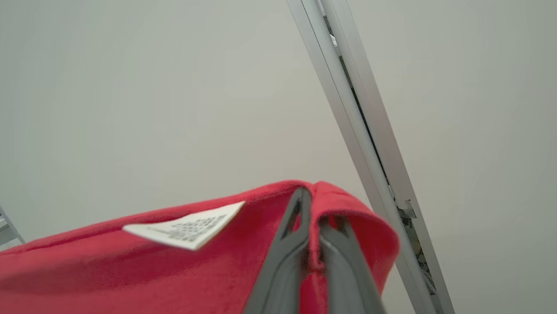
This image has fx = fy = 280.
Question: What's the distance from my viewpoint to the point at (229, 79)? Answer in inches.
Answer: 18.6 in.

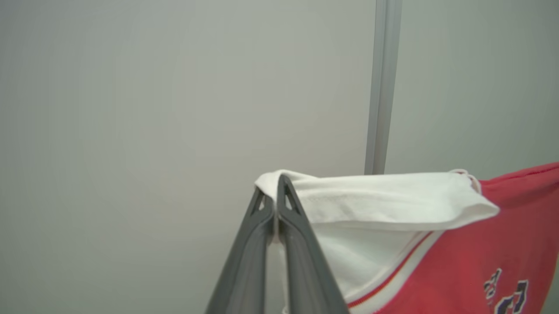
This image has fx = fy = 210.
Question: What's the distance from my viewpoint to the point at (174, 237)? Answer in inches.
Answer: 16.7 in.

